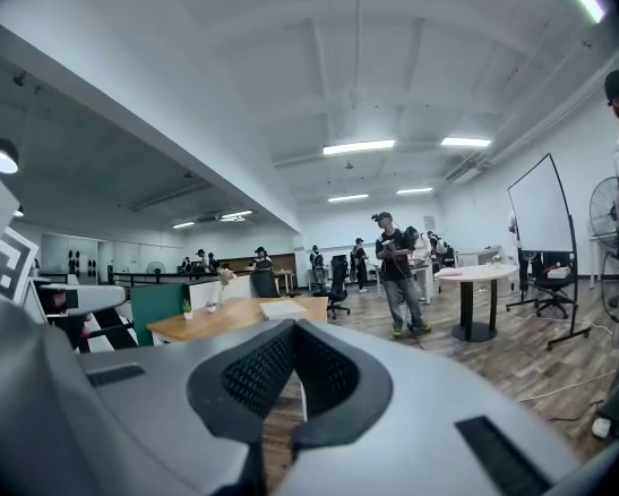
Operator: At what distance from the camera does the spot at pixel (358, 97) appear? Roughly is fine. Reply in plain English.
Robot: It's 219 cm away.
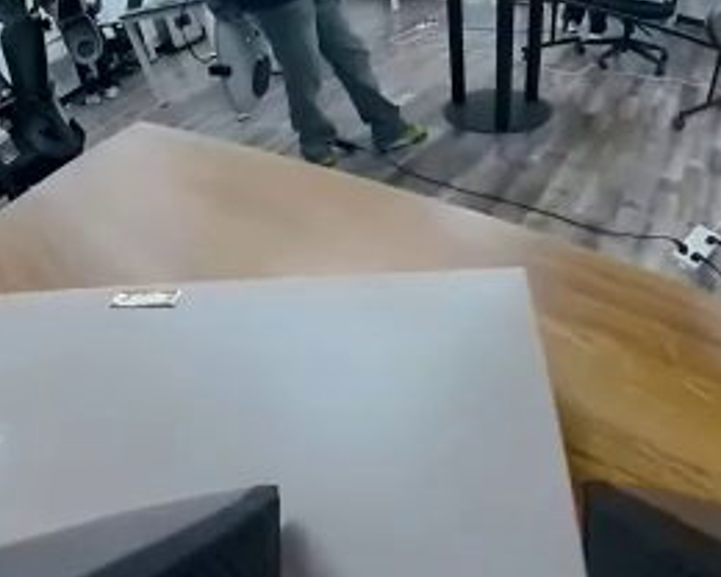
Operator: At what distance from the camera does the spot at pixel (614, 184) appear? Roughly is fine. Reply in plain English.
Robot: It's 143 cm away.
